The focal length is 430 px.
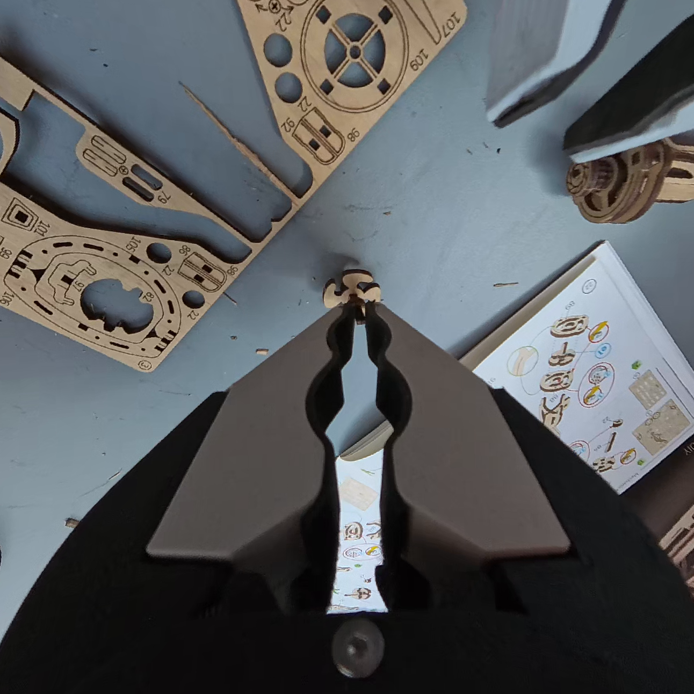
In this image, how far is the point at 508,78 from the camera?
0.072 m

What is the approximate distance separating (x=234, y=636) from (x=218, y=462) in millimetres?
33

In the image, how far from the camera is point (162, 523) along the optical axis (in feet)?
0.228

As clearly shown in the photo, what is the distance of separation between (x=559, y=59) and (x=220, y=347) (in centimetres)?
14.8

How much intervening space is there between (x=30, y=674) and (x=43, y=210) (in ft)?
0.418

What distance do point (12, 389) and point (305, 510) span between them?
0.167 m

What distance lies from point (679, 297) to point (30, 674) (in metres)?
0.235

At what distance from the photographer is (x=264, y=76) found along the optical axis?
12.3 cm

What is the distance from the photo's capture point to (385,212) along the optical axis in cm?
15.2

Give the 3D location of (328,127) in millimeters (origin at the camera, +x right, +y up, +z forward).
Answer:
(-5, 67, 132)

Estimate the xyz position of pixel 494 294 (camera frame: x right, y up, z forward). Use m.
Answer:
(0.061, 0.022, 0.175)

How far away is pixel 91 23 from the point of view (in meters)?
0.116

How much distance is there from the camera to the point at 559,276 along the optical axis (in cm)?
17.3

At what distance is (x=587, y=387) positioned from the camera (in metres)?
0.201

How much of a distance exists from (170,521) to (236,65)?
0.120 meters

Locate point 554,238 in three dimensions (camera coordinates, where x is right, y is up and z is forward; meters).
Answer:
(0.080, 0.042, 0.164)

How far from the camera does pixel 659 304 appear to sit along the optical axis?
0.609ft

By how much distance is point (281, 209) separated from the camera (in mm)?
148
